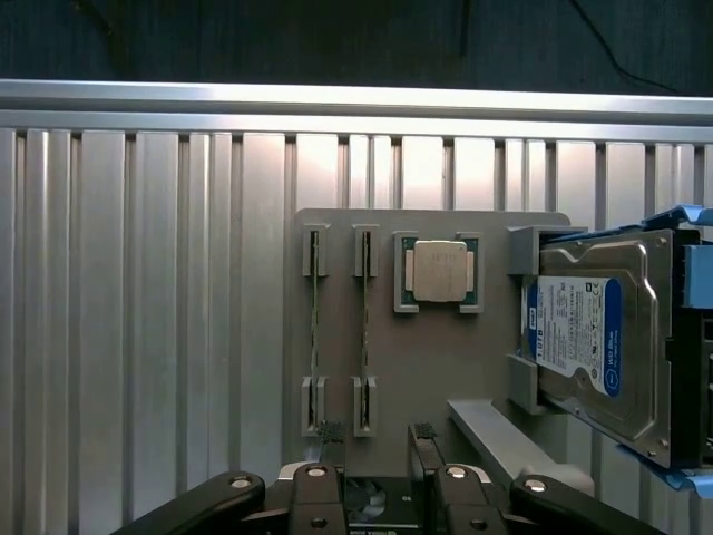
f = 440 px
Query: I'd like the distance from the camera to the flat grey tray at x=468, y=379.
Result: About 32.7 cm.
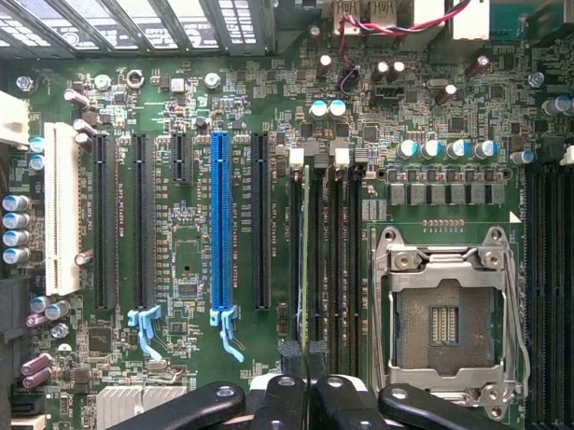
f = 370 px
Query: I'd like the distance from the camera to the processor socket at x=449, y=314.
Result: About 19.3 cm.
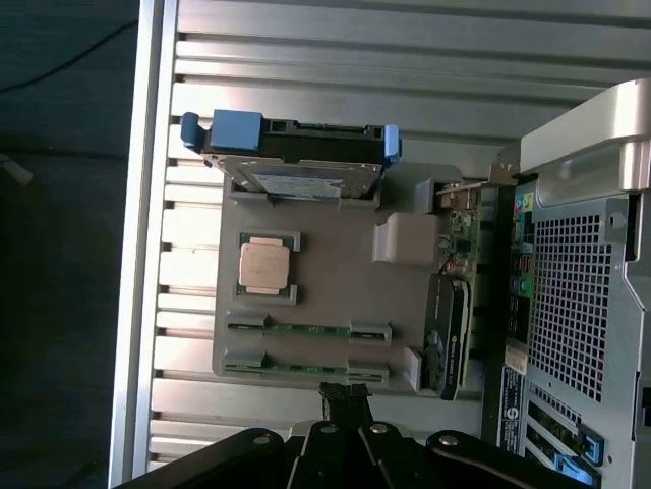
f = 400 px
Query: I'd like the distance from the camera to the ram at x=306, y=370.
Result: About 35.6 cm.
